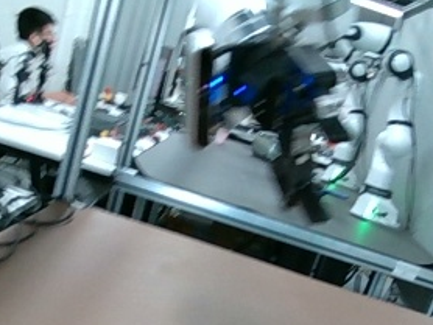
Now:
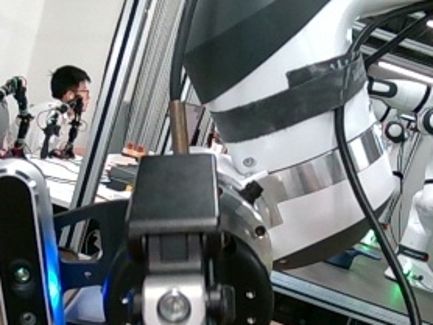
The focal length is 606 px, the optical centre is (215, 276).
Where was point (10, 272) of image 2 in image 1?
moved
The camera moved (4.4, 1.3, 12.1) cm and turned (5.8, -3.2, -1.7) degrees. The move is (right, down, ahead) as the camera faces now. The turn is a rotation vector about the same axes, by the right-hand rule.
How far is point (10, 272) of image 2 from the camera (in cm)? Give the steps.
Match in image 1: it moved, so can't triangulate
Depth by eye: about 24.0 cm
